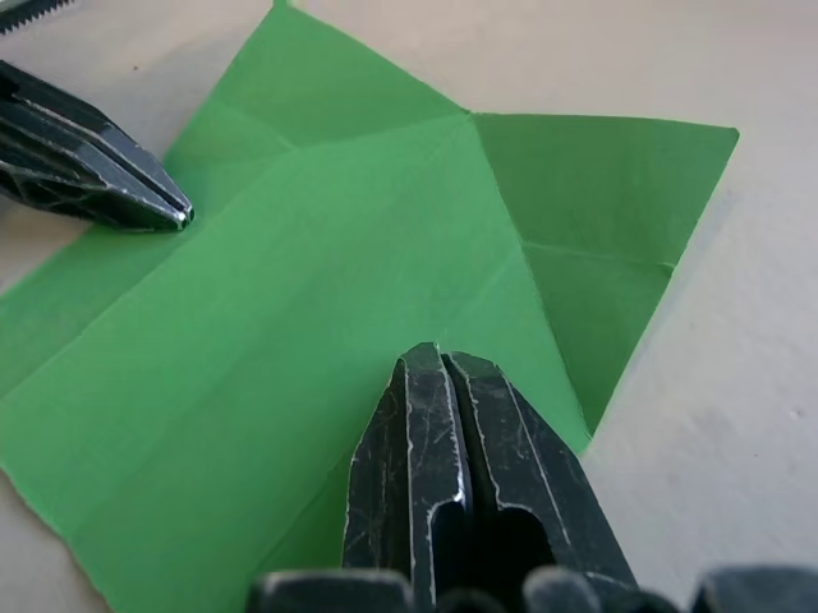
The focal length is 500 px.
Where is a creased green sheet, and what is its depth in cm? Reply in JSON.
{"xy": [194, 376], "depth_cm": 10.9}
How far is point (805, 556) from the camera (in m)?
0.079
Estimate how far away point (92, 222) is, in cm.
14.1
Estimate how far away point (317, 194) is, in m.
0.136
